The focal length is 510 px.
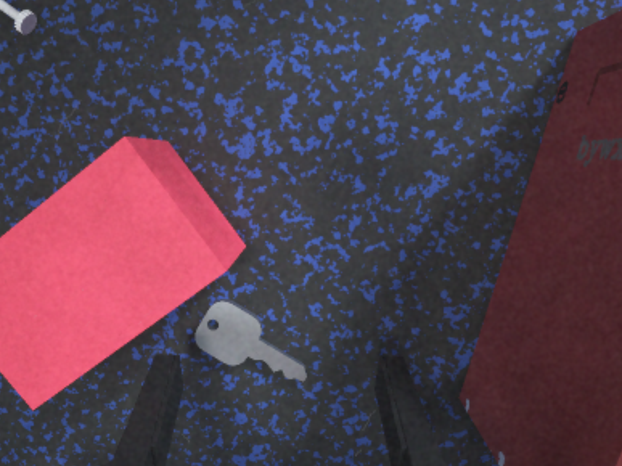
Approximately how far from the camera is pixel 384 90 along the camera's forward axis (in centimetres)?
16.3

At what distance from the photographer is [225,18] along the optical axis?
160 millimetres

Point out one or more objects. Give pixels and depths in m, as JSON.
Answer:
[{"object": "block", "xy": [92, 267], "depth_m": 0.132}, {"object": "key", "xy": [243, 339], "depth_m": 0.171}, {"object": "bolt", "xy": [21, 18], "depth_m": 0.153}]

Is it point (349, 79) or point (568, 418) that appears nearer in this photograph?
point (568, 418)

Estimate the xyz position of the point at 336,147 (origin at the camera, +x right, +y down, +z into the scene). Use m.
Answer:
(0.008, -0.027, 0.165)

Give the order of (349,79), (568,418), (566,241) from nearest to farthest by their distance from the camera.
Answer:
(568,418) → (566,241) → (349,79)

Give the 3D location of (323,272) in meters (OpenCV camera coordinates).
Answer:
(0.004, 0.013, 0.171)

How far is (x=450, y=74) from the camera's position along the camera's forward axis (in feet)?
0.53

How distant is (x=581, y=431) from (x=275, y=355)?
94mm

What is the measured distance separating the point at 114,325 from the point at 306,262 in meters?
0.07

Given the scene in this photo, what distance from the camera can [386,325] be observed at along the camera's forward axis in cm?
17.4

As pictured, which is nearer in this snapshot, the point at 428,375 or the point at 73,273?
the point at 73,273

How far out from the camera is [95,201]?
13.0 cm

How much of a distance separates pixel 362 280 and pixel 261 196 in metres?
0.04

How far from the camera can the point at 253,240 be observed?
17.0 cm

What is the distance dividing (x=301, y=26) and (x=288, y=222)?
0.06 meters

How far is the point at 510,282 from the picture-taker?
0.16 m

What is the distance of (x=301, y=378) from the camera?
0.17m
